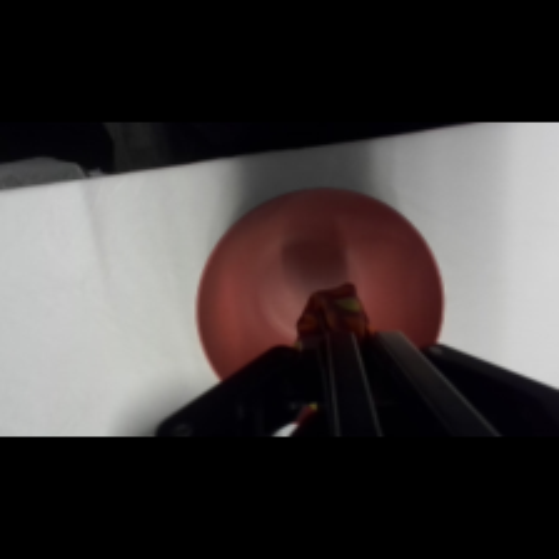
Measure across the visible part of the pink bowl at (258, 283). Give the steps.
Actual size ≈ 16.5 cm
Edge pixels: (201, 295), (433, 257)
Size in pixels = √((433 − 201)² + (295 − 257)²) = 235 px
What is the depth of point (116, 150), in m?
1.06
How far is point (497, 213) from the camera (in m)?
0.26
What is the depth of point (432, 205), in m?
0.26
